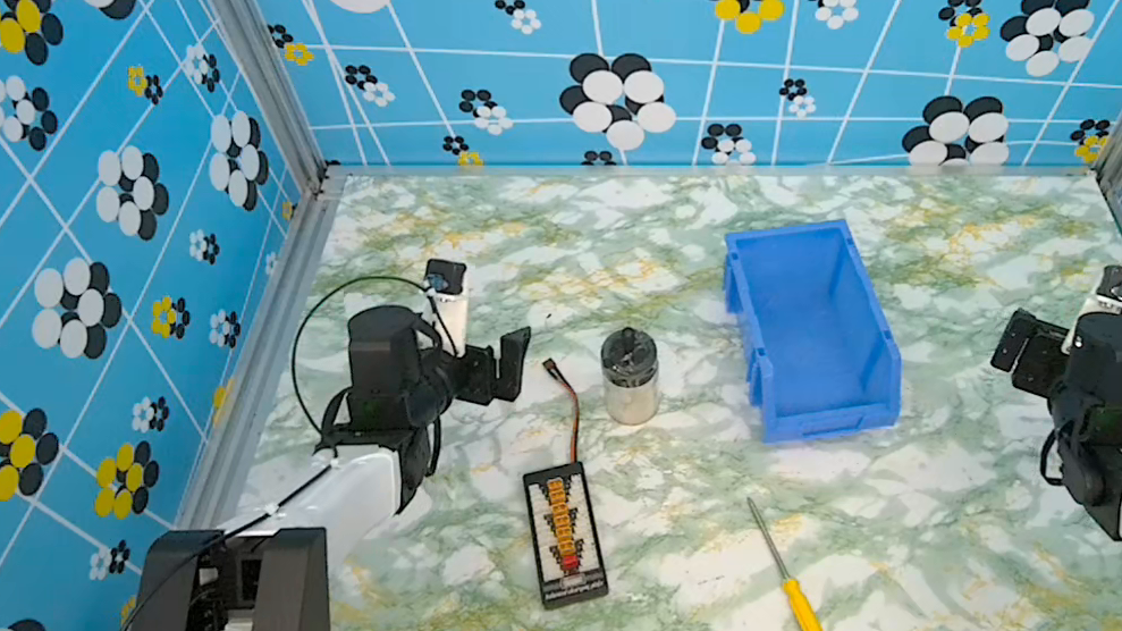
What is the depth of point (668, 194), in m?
1.21
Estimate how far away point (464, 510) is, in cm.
90.8
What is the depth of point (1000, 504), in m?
0.91
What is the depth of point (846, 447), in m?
0.94
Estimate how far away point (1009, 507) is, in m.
0.91
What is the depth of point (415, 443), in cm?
69.5
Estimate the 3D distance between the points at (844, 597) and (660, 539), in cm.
19.6
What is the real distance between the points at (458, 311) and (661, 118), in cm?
50.3
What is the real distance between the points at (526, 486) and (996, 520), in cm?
50.7
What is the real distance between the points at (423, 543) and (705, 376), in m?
0.37
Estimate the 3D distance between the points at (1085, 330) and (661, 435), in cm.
46.9
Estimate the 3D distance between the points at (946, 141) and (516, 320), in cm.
67.5
